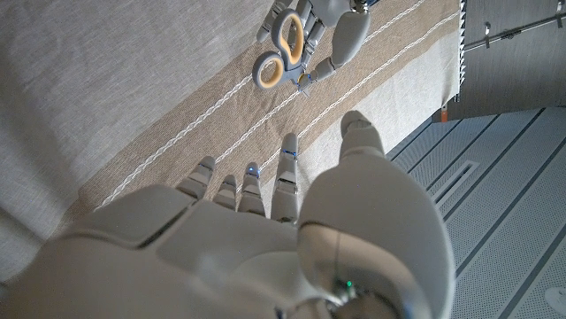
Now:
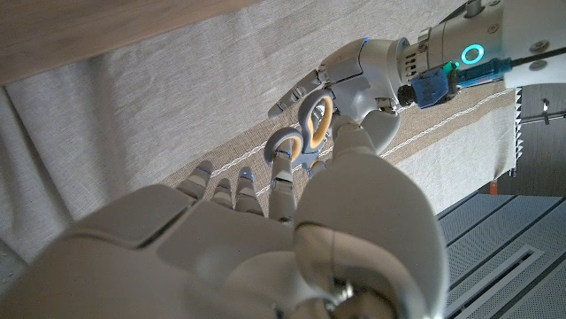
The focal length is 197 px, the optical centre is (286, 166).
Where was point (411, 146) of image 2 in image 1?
[368, 85]
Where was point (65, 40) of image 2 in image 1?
out of view
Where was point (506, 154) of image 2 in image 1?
[451, 81]
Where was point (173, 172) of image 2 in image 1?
[121, 149]
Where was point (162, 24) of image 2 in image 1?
out of view
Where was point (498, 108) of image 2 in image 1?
[444, 35]
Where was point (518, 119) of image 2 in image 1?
[462, 44]
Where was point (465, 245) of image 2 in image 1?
[421, 170]
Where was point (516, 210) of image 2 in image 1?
[462, 132]
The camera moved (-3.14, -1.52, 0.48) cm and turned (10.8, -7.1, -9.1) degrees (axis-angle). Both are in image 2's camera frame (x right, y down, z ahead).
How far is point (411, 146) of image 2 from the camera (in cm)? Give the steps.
Same point in image 1: (368, 85)
Lens distortion: small, but non-square pixels can throw off triangulation
Estimated depth ≈ 69.6 cm
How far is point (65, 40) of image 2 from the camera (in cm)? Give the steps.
Same point in image 1: out of view, so can't triangulate
Estimated depth ≈ 32.5 cm
